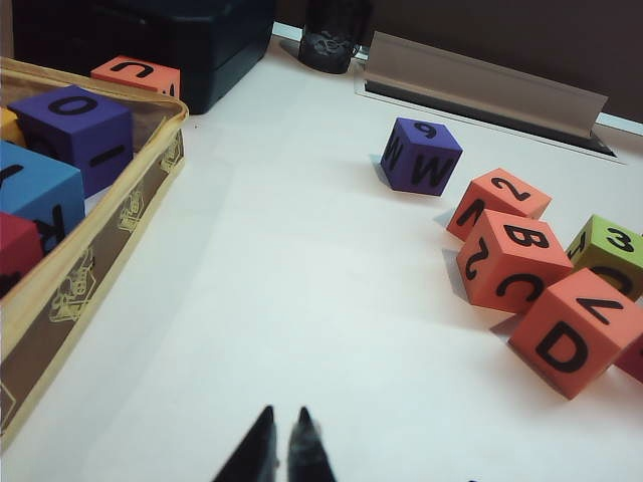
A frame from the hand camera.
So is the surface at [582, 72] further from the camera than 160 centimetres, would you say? Nope.
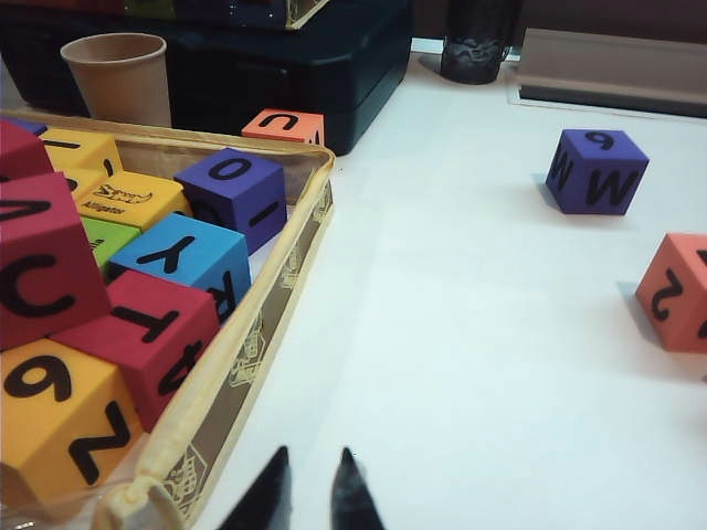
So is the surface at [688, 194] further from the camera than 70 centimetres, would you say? Nope.
